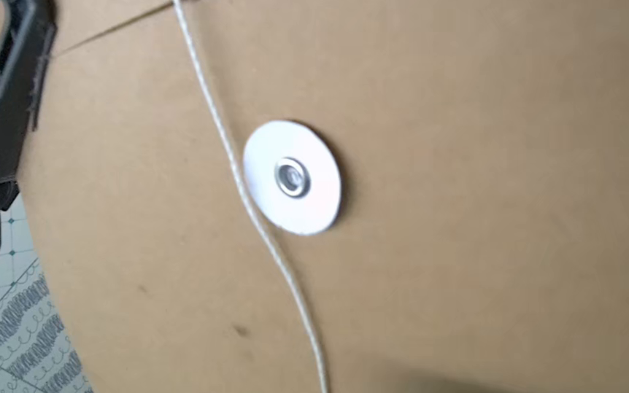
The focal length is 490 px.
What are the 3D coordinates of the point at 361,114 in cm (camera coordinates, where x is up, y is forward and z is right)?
(1.3, 8.2, 0.8)

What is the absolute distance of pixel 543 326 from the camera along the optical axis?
3.04 inches

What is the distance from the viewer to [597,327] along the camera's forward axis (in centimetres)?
7.2

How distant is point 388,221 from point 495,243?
1.9 centimetres

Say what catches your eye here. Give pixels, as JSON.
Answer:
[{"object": "thin white string", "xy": [214, 109]}]

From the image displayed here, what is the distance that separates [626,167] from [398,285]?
4.3cm

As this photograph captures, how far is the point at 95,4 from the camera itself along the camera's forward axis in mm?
112

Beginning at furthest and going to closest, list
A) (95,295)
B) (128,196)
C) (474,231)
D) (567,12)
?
(95,295)
(128,196)
(474,231)
(567,12)

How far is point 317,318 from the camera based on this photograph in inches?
4.28

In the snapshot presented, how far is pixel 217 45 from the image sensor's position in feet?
0.316

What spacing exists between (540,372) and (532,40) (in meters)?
0.050

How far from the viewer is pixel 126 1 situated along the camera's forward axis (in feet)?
0.347

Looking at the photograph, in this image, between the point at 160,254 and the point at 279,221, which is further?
the point at 160,254

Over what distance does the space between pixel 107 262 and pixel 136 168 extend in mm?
41

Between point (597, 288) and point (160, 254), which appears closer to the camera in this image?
point (597, 288)

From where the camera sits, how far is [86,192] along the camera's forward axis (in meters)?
0.144

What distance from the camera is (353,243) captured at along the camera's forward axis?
0.094 metres

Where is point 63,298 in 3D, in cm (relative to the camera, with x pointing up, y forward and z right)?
(-3.4, 17.8, -9.1)
